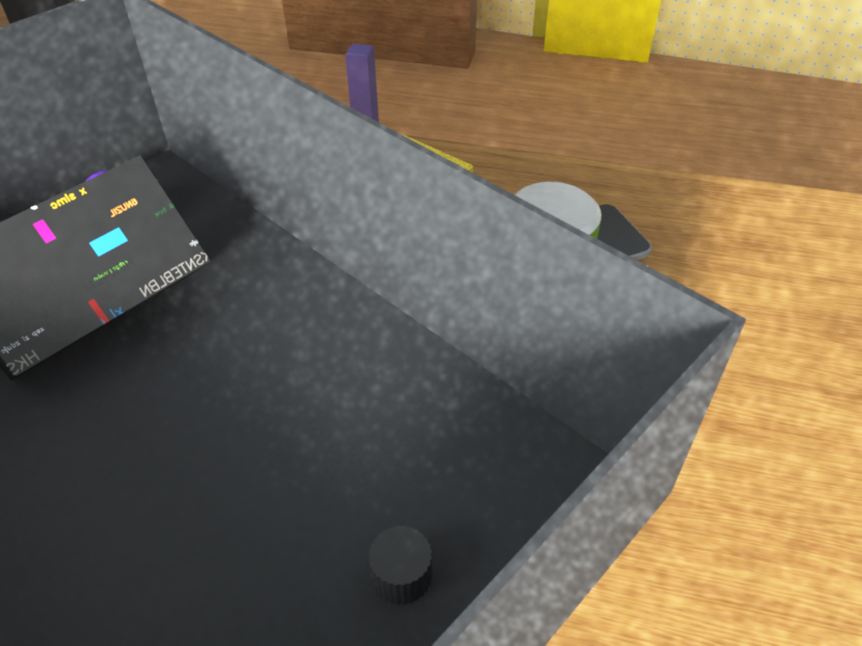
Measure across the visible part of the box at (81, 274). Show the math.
Real size: about 9.7 cm
Opposite edges: (39, 203), (110, 321)
Apparent size = sqrt((110 - 39)^2 + (321 - 203)^2) = 138 px
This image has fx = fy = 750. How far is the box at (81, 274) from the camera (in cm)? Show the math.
Depth = focal length * real size / apparent size = 750 * 9.7 / 138 = 52.7 cm
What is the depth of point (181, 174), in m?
0.75
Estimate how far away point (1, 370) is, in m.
0.58
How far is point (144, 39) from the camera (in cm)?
68.1
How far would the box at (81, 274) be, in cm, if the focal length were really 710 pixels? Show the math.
Depth = focal length * real size / apparent size = 710 * 9.7 / 138 = 49.9 cm
